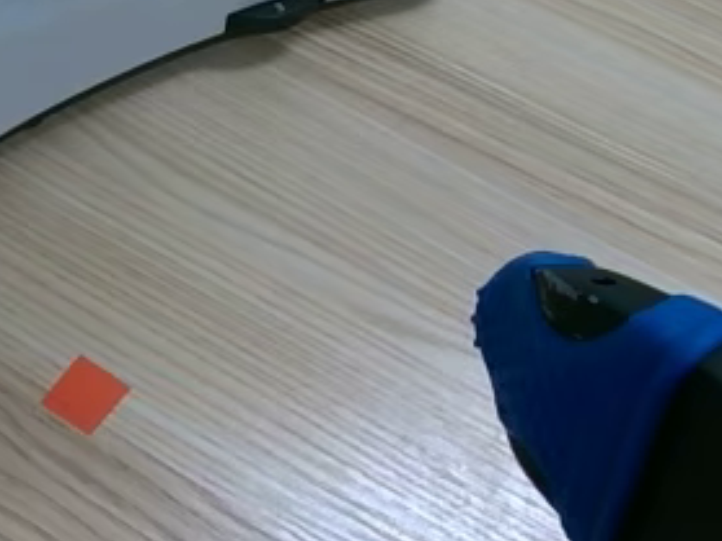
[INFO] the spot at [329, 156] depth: 36.6 centimeters
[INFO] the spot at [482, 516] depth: 30.8 centimeters
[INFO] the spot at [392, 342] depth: 33.2 centimeters
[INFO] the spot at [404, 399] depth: 32.2 centimeters
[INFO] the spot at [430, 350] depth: 33.3 centimeters
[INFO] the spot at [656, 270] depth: 37.1 centimeters
